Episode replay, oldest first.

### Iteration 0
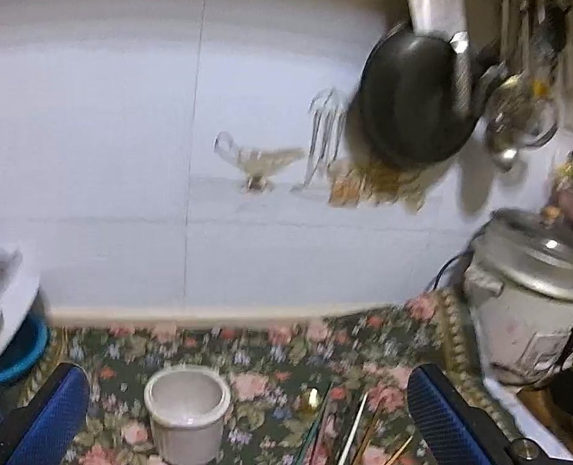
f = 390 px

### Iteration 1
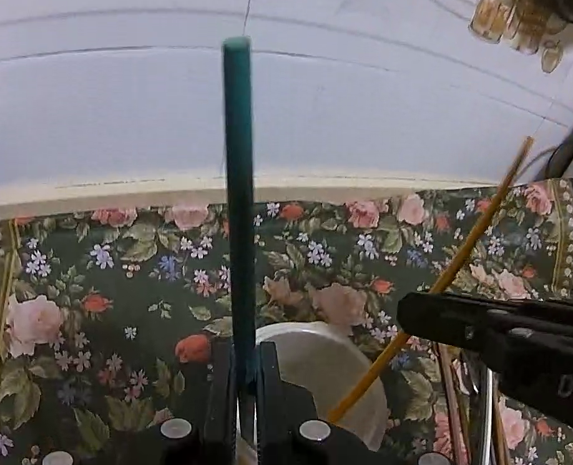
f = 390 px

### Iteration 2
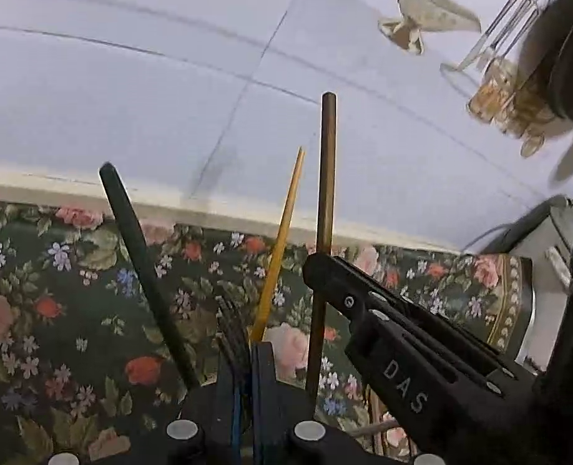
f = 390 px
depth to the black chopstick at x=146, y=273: 0.133 m
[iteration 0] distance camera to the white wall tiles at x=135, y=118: 0.477 m
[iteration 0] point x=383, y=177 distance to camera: 0.620 m
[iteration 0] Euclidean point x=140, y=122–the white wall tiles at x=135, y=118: 0.008 m
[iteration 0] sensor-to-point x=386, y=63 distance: 0.472 m
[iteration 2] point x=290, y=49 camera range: 0.266 m
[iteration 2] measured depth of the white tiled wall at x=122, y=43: 0.222 m
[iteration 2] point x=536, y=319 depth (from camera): 0.485 m
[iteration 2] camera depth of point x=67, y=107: 0.242 m
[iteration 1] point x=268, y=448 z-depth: 0.071 m
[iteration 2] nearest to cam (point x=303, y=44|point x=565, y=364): point x=565, y=364
